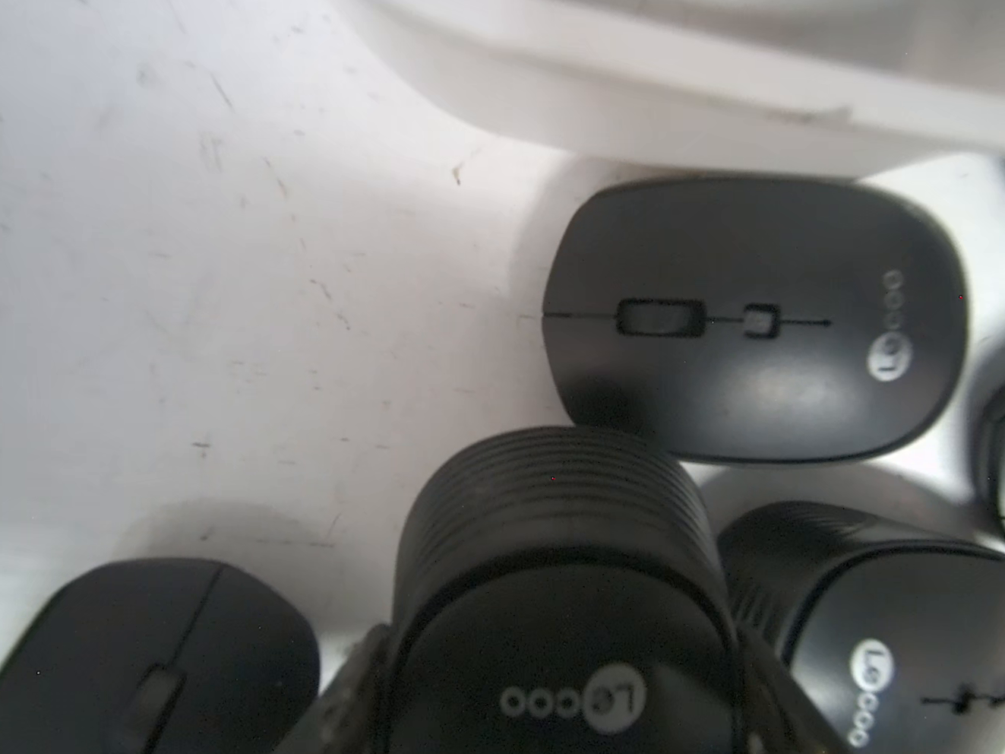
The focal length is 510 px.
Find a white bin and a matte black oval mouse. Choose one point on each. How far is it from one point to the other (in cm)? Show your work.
White bin: at (736, 53), depth ≈ 5.8 cm
Matte black oval mouse: at (756, 309), depth ≈ 10.0 cm
Offset across the image ≈ 3.0 cm
Depth offset = 10.0 - 5.8 = 4.2 cm
Total distance = √(offset across the image² + depth offset²) = √(3.0² + 4.2²) = 5.2 cm
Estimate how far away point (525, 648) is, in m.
0.070
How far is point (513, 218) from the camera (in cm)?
12.0
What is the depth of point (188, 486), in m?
0.112
